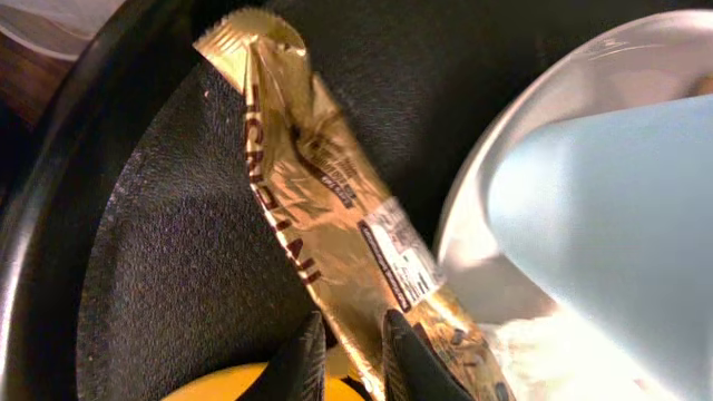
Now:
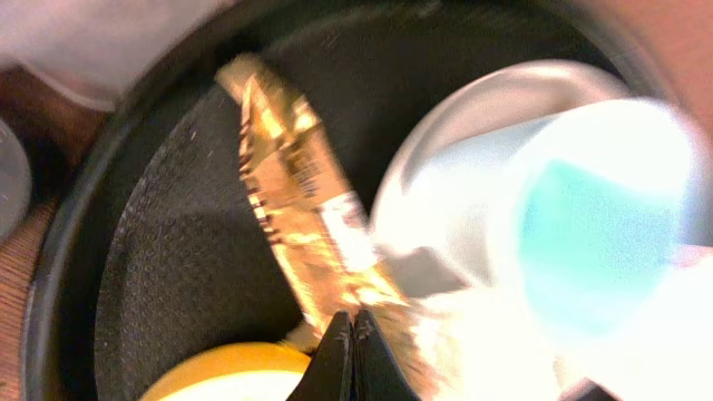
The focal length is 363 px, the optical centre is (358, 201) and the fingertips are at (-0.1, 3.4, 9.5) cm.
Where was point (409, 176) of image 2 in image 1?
[489, 173]
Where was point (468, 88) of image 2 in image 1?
[583, 48]
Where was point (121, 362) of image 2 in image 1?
[111, 381]
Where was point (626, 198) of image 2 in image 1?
out of view
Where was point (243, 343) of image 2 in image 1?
[259, 364]
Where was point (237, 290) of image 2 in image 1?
[257, 299]
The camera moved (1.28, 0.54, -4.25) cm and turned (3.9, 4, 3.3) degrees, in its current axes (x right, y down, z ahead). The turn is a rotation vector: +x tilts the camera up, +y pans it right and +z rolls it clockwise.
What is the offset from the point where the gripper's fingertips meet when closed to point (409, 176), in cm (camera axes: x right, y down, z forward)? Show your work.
Same point in image 1: (489, 173)
Lens distortion: small
Without the rotation = (489, 173) rotated by (-3.9, -4, -3.3) degrees = (460, 192)
Shift in x = 460 − 409 = 51 px
Pixels from centre = 460 − 358 = 102 px
Depth = (focal length × move right − pixels from centre × move ahead) / shift = (363 × 1.28 − 102 × (-4.25)) / 51 = (464.64 − (-433.5)) / 51 = 898.14 / 51 = 17.6 cm
Right of the camera = (x − centre x) × depth / focal length = (409 − 358) × 17.6 / 363 = 2.5 cm
Down from the camera = (y − centre y) × depth / focal length = (176 − 201) × 17.6 / 363 = -1.2 cm
Offset = (right, down, depth) − fingertips = (2.5, -1.2, 17.6) − (-0.1, 3.4, 9.5) = (2.6, -4.6, 8.1) cm
Would the fingertips close on that exact spot? no
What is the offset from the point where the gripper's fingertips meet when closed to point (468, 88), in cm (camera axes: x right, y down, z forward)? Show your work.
Same point in image 1: (583, 48)
Lens distortion: small
Without the rotation = (583, 48) rotated by (-3.9, -4, -3.3) degrees = (536, 70)
Shift in x = 536 − 468 = 68 px
Pixels from centre = 536 − 358 = 178 px
Depth = (focal length × move right − pixels from centre × move ahead) / shift = (363 × 1.28 − 178 × (-4.25)) / 68 = (464.64 − (-756.5)) / 68 = 1221.14 / 68 = 18.0 cm
Right of the camera = (x − centre x) × depth / focal length = (468 − 358) × 18.0 / 363 = 5.5 cm
Down from the camera = (y − centre y) × depth / focal length = (88 − 201) × 18.0 / 363 = -5.6 cm
Offset = (right, down, depth) − fingertips = (5.5, -5.6, 18.0) − (-0.1, 3.4, 9.5) = (5.6, -9.0, 8.5) cm
Would the fingertips close on that exact spot? no
